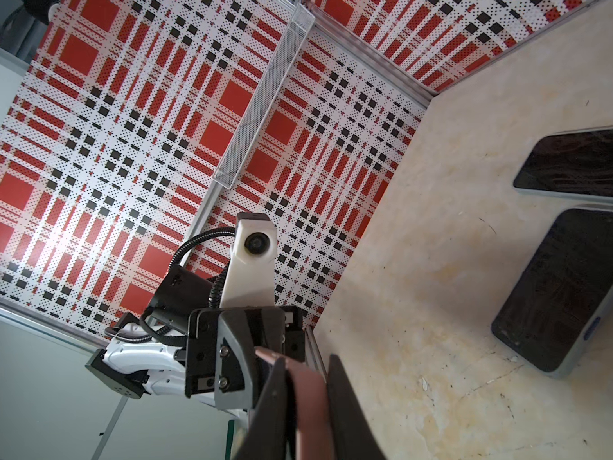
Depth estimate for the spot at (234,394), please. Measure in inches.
7.0 inches
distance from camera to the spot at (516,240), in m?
0.322 meters
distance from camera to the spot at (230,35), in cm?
69.5 centimeters
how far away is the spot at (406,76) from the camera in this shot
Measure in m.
0.755 meters
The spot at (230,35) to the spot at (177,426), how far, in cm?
107.9 centimeters
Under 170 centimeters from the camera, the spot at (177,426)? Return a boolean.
true
